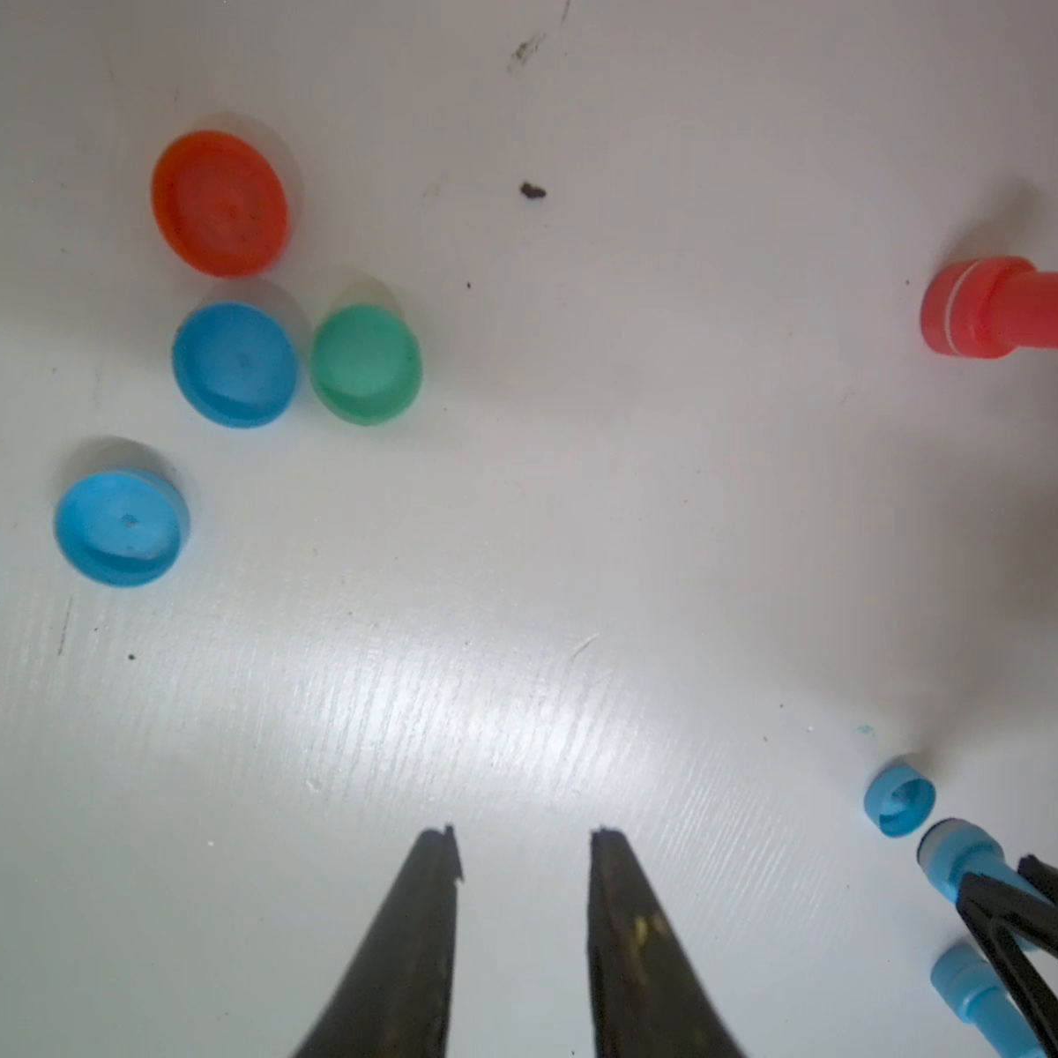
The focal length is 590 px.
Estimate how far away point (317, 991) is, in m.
0.195
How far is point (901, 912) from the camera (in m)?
0.257
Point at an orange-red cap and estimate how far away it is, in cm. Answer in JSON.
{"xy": [217, 192], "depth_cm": 12.8}
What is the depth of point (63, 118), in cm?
12.1
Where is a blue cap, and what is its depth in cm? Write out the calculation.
Pixel: (122, 519)
Endpoints: (122, 469), (122, 586)
Size in the image = 586 - 469 = 117 px
Real size ≈ 2.7 cm
Distance = focal length × real size / size in the image = 590 × 2.7 / 117 = 13.6 cm
